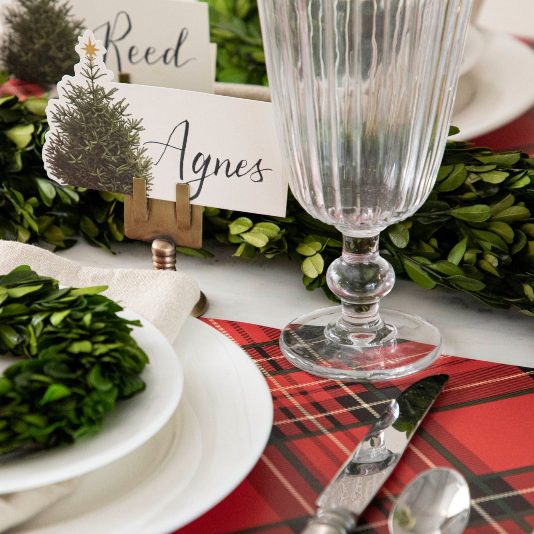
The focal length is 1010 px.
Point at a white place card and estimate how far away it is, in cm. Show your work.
Pixel: (162, 140)
Edge pixels: (47, 110), (284, 174)
Apparent size = √((284 − 47)² + (174 − 110)²) = 245 px
Physical size ≈ 10.8 cm
Distance from the camera = focal length × physical size / apparent size = 1010 × 10.8 / 245 = 44.5 cm
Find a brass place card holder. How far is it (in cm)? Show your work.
Pixel: (165, 227)
Edge pixels: (135, 177), (206, 309)
Apparent size = √((206 − 135)² + (309 − 177)²) = 150 px
Physical size ≈ 6.8 cm
Distance from the camera = focal length × physical size / apparent size = 1010 × 6.8 / 150 = 45.8 cm
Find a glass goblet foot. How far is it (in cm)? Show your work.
Pixel: (360, 346)
Edge pixels: (280, 343), (441, 346)
Apparent size = √((441 − 280)² + (346 − 343)²) = 161 px
Physical size ≈ 7.0 cm
Distance from the camera = focal length × physical size / apparent size = 1010 × 7.0 / 161 = 43.9 cm
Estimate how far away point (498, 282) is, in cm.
45.4
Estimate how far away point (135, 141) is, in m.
0.449
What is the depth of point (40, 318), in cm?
35.7
